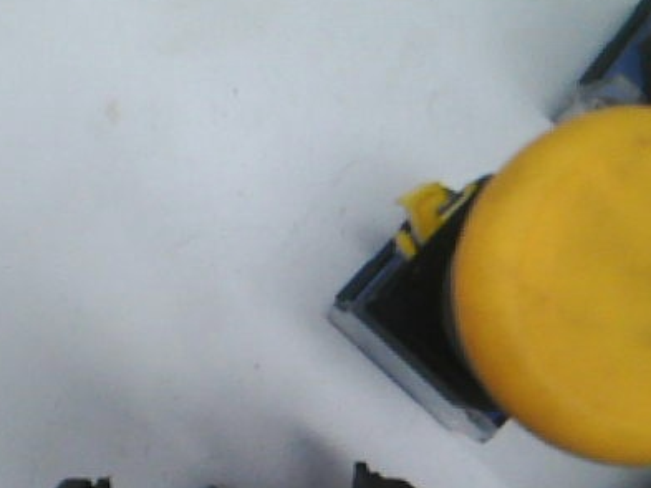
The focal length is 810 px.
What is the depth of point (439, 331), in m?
0.12
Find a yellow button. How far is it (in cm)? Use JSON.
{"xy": [603, 277], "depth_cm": 8.4}
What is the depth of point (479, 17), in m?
0.16
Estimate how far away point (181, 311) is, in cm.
15.7
